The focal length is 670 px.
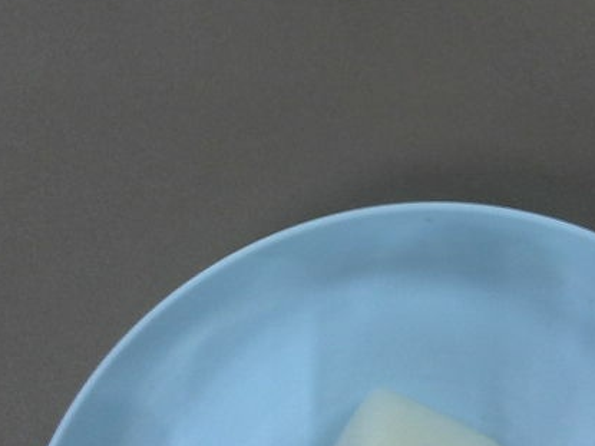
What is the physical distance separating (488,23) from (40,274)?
0.422ft

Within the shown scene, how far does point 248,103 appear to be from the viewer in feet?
0.552

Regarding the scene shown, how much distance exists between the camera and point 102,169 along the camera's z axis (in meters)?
0.172

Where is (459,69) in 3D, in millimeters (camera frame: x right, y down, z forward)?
(40, -38, 163)

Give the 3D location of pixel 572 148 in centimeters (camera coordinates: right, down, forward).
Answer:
(6.8, -1.8, 16.0)

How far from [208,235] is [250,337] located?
28 mm

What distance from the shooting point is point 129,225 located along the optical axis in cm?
17.1

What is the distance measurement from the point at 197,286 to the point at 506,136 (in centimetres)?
8.3

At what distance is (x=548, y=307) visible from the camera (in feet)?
0.501

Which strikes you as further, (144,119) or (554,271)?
(144,119)

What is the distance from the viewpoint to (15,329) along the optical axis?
173 mm

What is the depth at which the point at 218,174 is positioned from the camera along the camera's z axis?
16.9 centimetres

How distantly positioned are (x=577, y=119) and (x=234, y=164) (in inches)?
3.39

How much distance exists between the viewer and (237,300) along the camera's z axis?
0.155 m

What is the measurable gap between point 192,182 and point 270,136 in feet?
0.074

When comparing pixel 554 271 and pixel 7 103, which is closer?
pixel 554 271

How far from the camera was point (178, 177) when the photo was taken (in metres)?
0.170

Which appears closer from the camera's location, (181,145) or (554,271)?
(554,271)

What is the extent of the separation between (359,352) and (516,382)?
3.8 centimetres

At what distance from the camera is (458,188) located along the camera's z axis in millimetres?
163

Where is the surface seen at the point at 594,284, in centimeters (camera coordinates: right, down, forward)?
(6.7, 1.4, 14.6)
